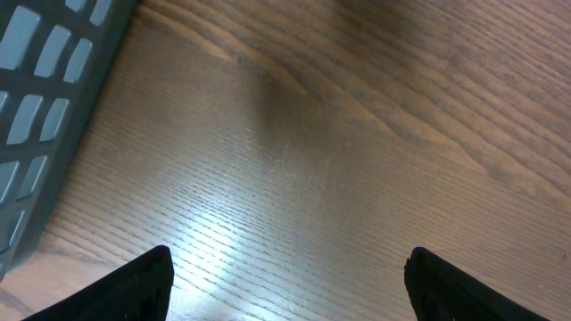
Give me the depth of point x=104, y=138.
Somewhere near 21.9 centimeters.
Depth estimate for point x=442, y=31, please.
It's roughly 22.5 centimeters from the lens.
Farther one, point x=46, y=132 or point x=192, y=237?
Farther: point x=192, y=237
